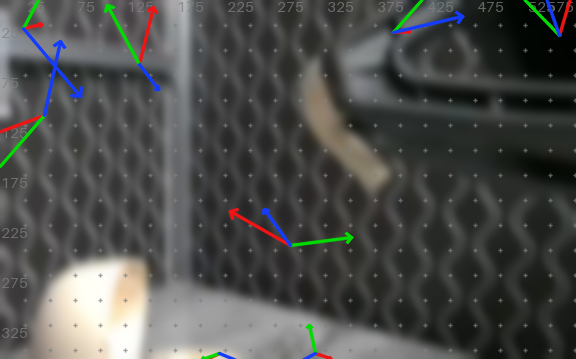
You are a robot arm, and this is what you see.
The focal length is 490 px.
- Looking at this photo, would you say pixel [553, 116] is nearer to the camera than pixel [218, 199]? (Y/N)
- Y.
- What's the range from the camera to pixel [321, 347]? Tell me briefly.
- Around 71.7 cm.
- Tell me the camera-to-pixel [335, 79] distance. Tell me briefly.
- The depth is 11.0 cm.
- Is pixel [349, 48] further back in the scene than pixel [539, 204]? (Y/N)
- N.
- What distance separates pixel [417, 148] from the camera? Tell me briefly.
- 12.7 cm, roughly.
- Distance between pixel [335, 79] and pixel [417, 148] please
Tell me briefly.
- Looks like 3.0 cm.
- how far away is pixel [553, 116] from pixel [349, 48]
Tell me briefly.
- Straight line: 4.2 cm.
